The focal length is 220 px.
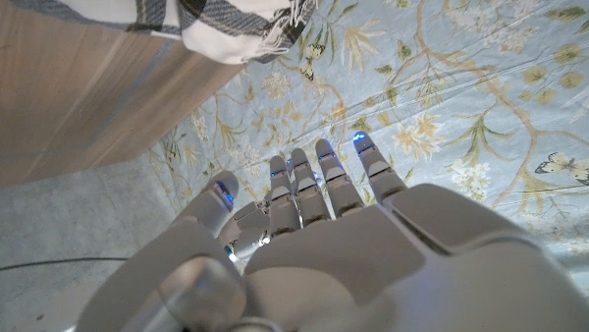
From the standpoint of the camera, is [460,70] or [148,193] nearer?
[460,70]

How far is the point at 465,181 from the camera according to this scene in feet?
1.649

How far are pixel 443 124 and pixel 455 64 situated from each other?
115 millimetres

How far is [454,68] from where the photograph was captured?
469mm

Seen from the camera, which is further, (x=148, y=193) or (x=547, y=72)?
(x=148, y=193)

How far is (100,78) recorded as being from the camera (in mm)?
409

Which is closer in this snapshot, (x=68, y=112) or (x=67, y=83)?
(x=67, y=83)

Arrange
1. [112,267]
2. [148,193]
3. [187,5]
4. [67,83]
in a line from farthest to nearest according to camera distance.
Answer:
1. [148,193]
2. [112,267]
3. [67,83]
4. [187,5]

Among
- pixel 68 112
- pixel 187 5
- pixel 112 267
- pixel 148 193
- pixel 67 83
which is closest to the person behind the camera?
pixel 187 5

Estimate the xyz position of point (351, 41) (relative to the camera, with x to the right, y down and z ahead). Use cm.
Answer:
(14.0, -27.7, 53.9)

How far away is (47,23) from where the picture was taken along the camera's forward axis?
11.04 inches

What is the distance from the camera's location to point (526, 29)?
41.4 centimetres

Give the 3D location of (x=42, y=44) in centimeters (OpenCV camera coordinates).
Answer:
(-34.1, -15.0, 30.2)

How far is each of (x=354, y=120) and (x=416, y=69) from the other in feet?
0.549

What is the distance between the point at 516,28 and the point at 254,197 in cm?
74.5

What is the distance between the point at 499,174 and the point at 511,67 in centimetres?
20.1

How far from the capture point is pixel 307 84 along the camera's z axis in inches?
23.78

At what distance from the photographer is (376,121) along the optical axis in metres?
0.553

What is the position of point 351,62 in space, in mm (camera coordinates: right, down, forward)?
(143, -235, 548)

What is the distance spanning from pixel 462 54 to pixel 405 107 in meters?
0.136

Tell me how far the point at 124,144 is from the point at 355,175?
0.774 m

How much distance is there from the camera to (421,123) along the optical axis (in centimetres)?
51.5

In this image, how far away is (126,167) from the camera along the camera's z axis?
2.992 feet
